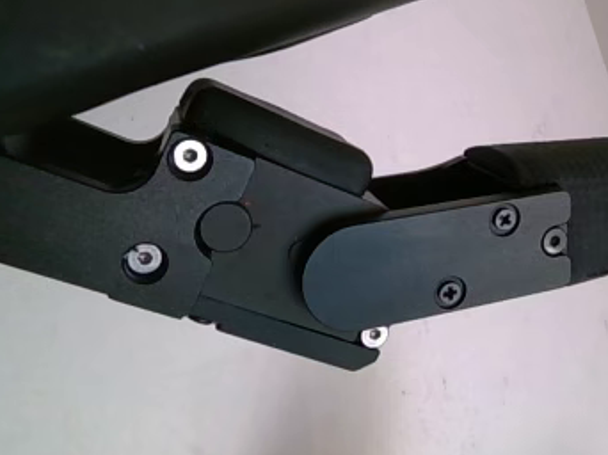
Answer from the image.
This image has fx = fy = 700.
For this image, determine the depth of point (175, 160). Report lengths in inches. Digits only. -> 3
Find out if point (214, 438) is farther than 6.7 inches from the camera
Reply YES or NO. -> YES
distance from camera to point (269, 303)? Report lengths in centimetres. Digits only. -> 9
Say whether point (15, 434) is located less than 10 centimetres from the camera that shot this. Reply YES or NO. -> NO
